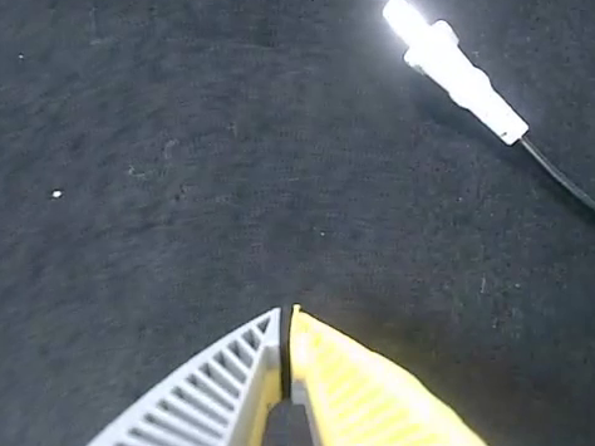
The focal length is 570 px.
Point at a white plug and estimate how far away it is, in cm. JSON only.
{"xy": [433, 54], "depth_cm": 15.7}
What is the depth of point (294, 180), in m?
0.17
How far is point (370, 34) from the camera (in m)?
0.18
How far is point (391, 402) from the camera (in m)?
0.10
